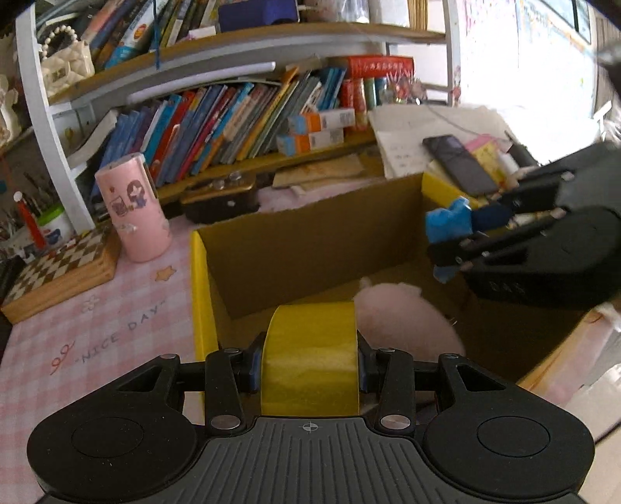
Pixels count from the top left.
**Question:** Need depth of the pink plush at 403,321 from the camera. Write numbers in words.
**Answer:** One hundred eighty-five millimetres.

**Question:** Need depth of the pink checked tablecloth at 96,330 from the camera. Write numbers in words.
**Answer:** Three hundred ten millimetres.

**Question:** Need depth of the spot at 163,186 from the camera. Write numbers in words.
**Answer:** Five hundred sixty-seven millimetres.

**Question:** Need depth of the pink cylinder at 134,207 from the camera. Write numbers in words.
**Answer:** Three hundred sixty-five millimetres.

**Question:** Need depth of the dark music box at 221,197 from the camera. Write numbers in words.
**Answer:** Four hundred fifty-five millimetres.

**Question:** Need depth of the open yellow cardboard box at 200,278 from the camera. Write numbers in words.
**Answer:** One hundred ninety-one millimetres.

**Question:** Range to the spot at 214,240? Write numbers in words.
**Answer:** Two hundred forty-two millimetres.

**Question:** closer one? the spot at 71,182 / the spot at 139,329
**Answer:** The spot at 139,329.

